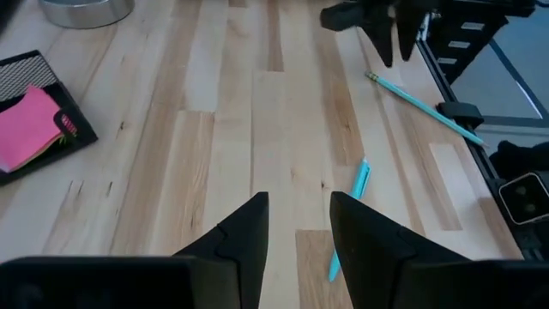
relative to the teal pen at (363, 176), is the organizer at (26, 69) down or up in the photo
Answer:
Up
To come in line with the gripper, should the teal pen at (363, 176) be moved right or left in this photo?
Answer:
Left
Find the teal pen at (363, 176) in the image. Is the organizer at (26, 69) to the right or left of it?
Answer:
Left
